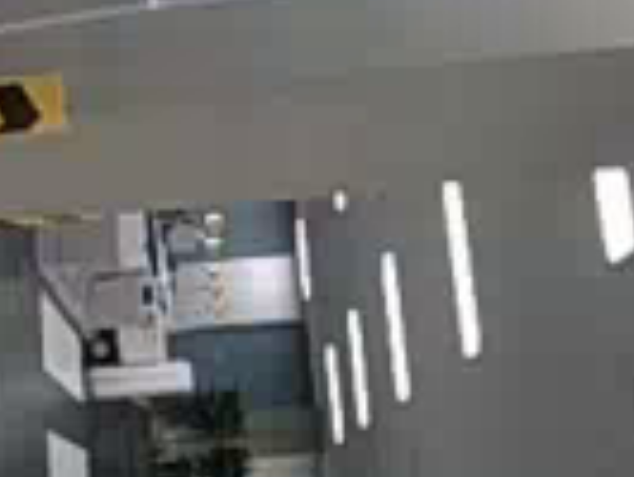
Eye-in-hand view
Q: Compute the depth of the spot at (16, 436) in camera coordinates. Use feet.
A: About 18.1 ft.
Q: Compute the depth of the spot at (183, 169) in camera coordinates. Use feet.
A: About 8.5 ft.
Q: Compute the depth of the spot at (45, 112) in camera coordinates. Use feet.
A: About 7.1 ft.
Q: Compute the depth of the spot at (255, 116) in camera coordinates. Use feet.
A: About 7.7 ft.
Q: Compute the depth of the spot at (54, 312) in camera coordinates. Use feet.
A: About 23.9 ft.
